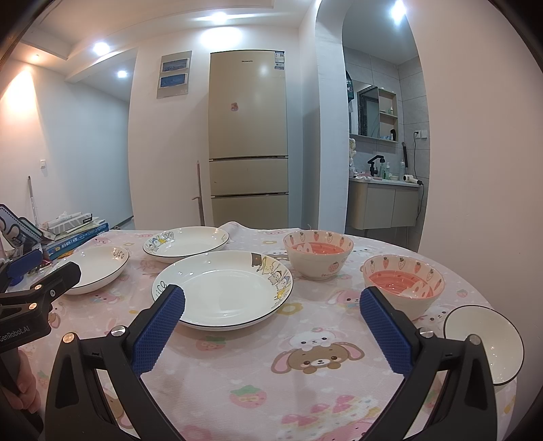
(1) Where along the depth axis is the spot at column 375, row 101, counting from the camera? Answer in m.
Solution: 1.697
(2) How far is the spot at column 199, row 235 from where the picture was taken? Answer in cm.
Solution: 52.8
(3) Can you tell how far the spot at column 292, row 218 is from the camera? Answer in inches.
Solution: 79.2
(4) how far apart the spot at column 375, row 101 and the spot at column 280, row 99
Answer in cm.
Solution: 123.2
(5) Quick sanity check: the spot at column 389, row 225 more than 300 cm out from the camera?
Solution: no
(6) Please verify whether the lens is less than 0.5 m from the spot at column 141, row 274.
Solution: yes
